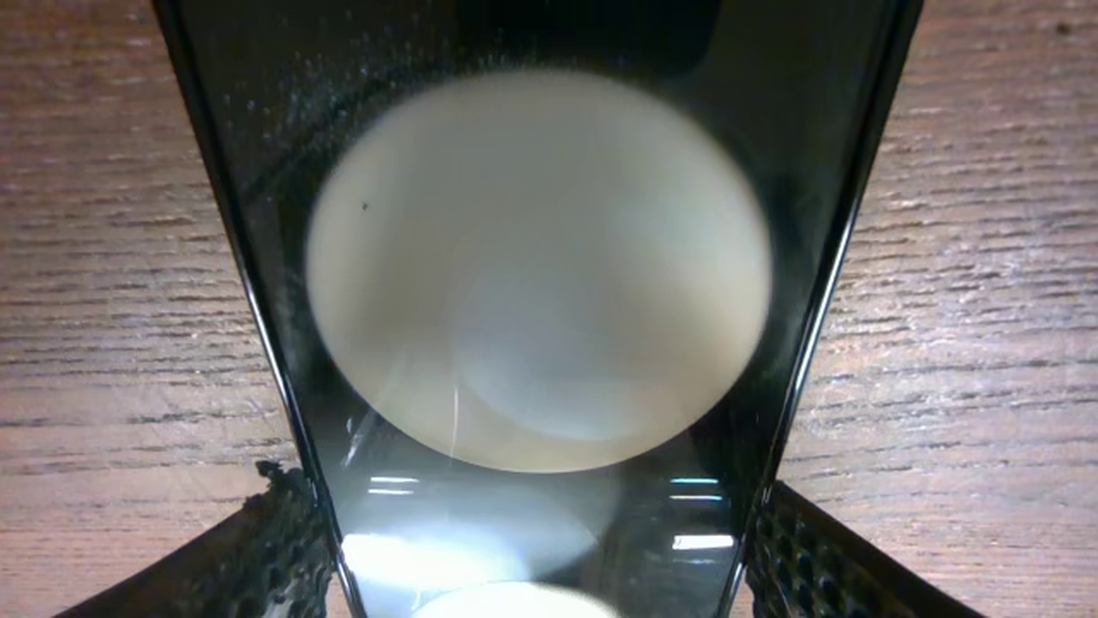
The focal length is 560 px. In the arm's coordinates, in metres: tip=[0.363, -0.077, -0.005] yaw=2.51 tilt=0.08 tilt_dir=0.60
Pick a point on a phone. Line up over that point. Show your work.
Phone: at (611, 533)
Going straight down, the gripper lands at: (544, 507)
Gap right in the picture ≈ 0.011 m
Gap up in the picture ≈ 0.000 m
Picture right, in the arm's axes = (cos(yaw), sin(yaw)) = (cos(2.51), sin(2.51)) = (-0.807, 0.590)
Picture up, in the arm's axes = (-sin(yaw), cos(yaw)) = (-0.590, -0.807)
Move = gap right × picture right + gap up × picture up = 0.011 × (-0.807, 0.590) + 0.000 × (-0.590, -0.807) = (-0.009, 0.006) m
Goal = tip + move = (0.363, -0.077) + (-0.009, 0.006) = (0.354, -0.071) m
Distance to move = √((-0.009)² + 0.006²) = 0.011 m
Lined up already (within 0.02 m)? 0.011 < 0.02, so yes
